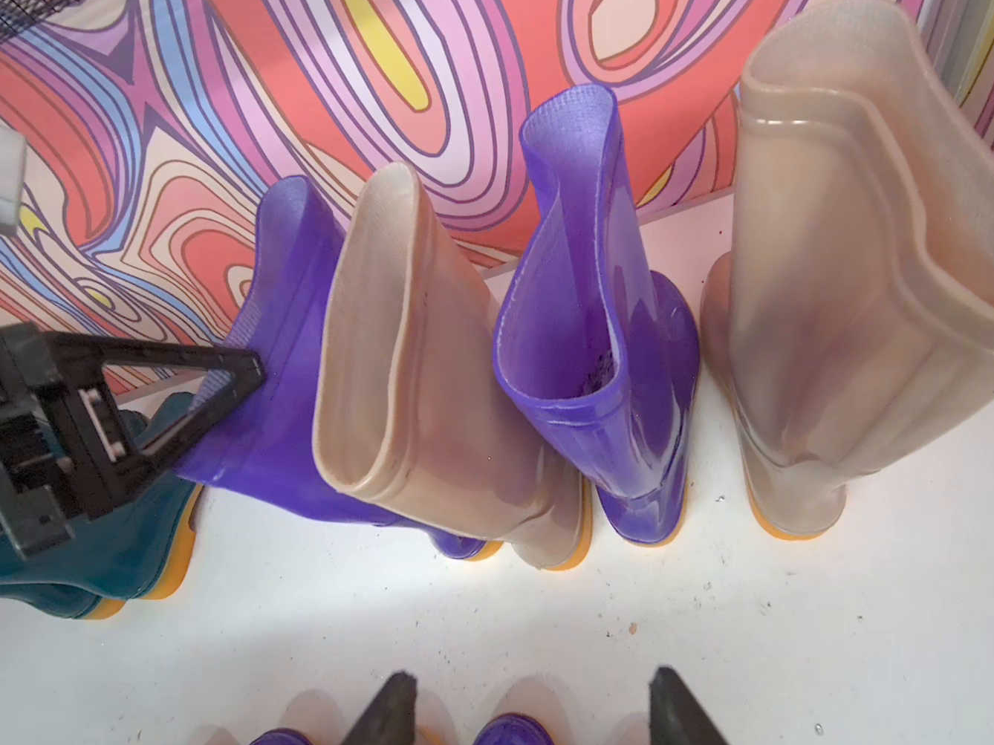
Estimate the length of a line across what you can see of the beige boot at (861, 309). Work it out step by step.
Real span: about 13.7 cm
Edges: (739, 131), (945, 431)
Apparent span = sqrt((945 - 739)^2 + (431 - 131)^2) = 364 px
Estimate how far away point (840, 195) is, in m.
0.198
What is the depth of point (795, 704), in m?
0.331
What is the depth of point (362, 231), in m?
0.254
